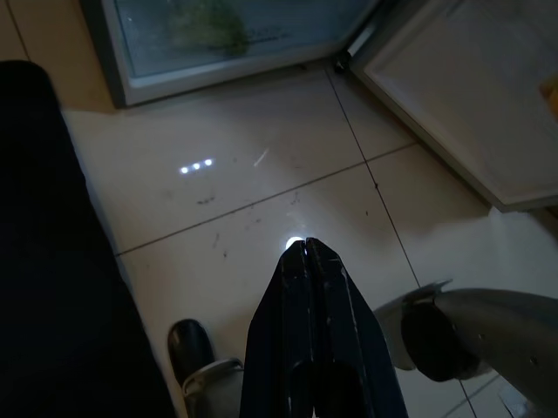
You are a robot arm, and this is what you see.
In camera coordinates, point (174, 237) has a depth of sixty-three centimetres.
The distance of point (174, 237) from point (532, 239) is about eighty-seven centimetres.
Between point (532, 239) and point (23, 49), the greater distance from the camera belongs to point (532, 239).
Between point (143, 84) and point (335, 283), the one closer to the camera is point (335, 283).
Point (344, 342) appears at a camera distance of seven centimetres.
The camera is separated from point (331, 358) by seven centimetres.
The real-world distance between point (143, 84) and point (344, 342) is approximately fifty-nine centimetres.
